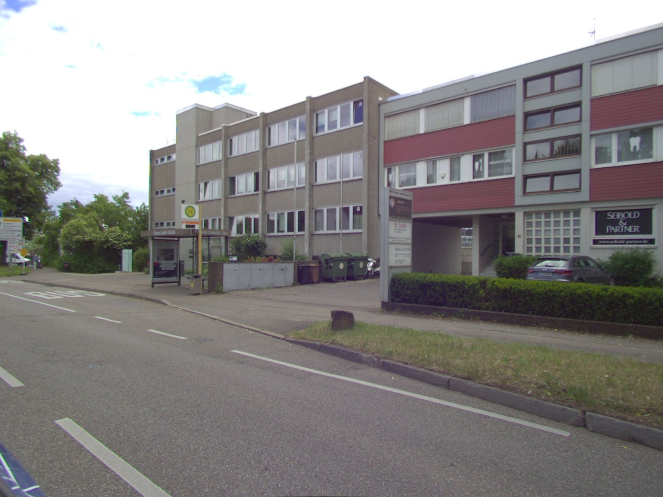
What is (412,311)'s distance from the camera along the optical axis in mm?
9902

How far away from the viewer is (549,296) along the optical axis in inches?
339

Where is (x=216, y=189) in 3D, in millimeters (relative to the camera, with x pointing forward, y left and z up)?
(35584, 10002, 5003)

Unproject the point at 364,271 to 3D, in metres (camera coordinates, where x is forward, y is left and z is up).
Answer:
(22.46, -1.79, -1.18)

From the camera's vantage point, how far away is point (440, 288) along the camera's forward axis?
10.1 meters

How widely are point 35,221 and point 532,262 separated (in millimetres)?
50651

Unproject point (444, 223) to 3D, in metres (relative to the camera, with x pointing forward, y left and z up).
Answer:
(31.60, -8.62, 1.85)

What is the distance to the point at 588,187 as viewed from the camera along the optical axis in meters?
18.3

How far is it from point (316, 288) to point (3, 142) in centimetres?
4787

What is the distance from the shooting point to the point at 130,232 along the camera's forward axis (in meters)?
40.8

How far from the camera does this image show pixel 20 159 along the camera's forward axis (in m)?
46.6

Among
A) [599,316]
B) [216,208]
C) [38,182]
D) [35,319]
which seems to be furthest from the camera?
[38,182]

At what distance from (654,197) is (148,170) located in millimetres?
41608

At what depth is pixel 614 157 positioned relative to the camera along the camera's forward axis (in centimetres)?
1781

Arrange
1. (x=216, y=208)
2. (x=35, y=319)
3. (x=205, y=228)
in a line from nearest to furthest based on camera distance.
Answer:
1. (x=35, y=319)
2. (x=205, y=228)
3. (x=216, y=208)

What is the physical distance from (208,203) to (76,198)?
54.7ft

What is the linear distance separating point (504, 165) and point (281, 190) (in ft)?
50.1

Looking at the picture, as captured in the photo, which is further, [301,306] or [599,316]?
[301,306]

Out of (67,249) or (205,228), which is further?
(67,249)

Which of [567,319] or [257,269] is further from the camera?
[257,269]

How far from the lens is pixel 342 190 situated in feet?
86.4

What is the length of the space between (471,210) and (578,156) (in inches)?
216

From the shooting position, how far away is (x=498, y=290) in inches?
371
